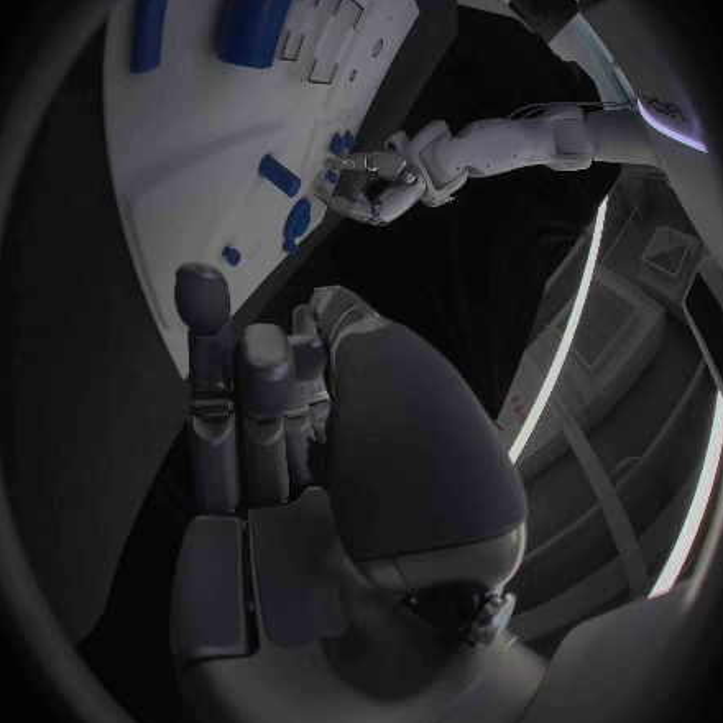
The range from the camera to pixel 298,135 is 18.4 cm.
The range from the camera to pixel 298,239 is 39.4 cm.
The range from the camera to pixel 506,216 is 79.2 cm.
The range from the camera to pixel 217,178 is 11.3 cm.
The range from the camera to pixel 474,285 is 89.0 cm.
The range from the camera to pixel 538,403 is 155.7 cm.
